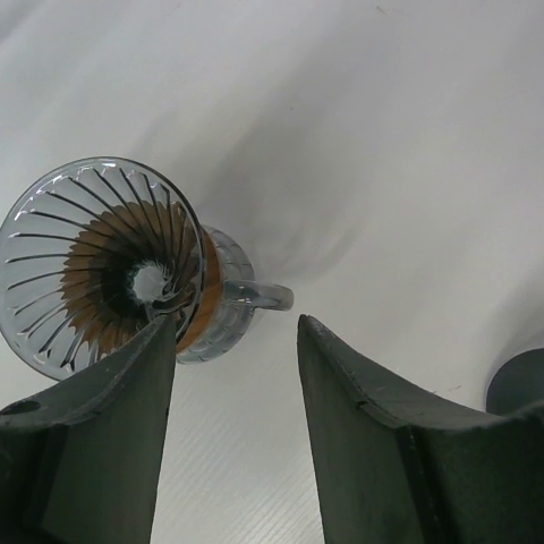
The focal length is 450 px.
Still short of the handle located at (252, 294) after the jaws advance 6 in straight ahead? No.
